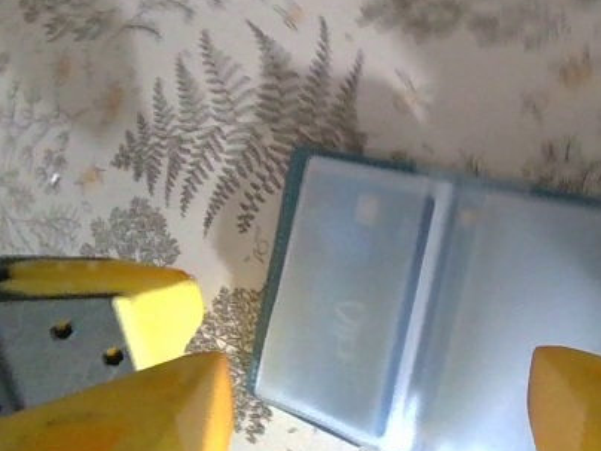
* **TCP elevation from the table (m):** 0.11
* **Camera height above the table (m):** 0.19
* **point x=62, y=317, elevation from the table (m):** 0.09
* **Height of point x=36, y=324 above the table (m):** 0.09
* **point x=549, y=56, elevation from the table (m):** 0.00
